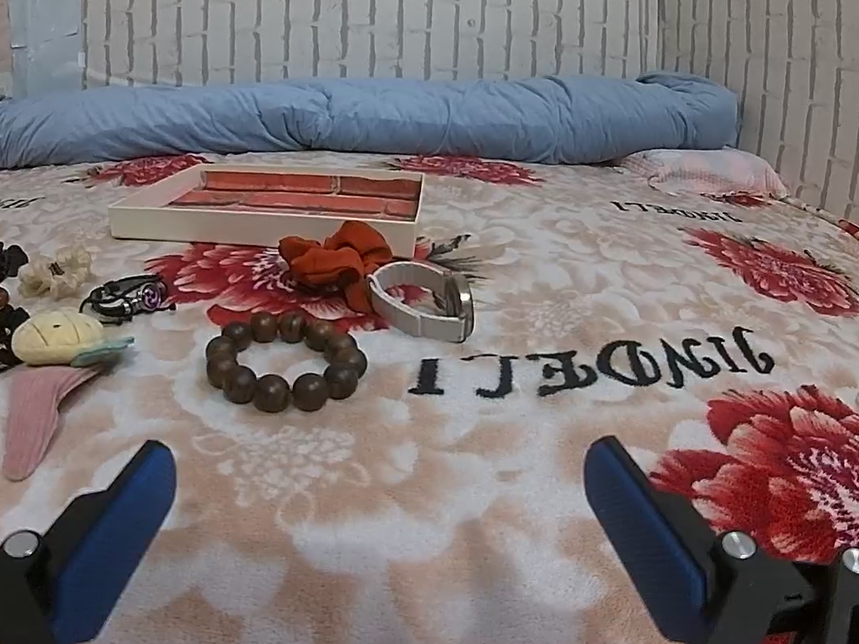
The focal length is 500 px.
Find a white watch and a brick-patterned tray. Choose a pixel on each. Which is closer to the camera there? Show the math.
White watch: at (445, 285), depth ≈ 35.3 cm
Brick-patterned tray: at (213, 194), depth ≈ 64.5 cm
Comparison: 35.3 < 64.5
Closer: white watch
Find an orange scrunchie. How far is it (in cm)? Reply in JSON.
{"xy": [356, 252], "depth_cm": 36.8}
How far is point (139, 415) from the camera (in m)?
0.228
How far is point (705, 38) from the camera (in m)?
1.043
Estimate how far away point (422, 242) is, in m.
0.509
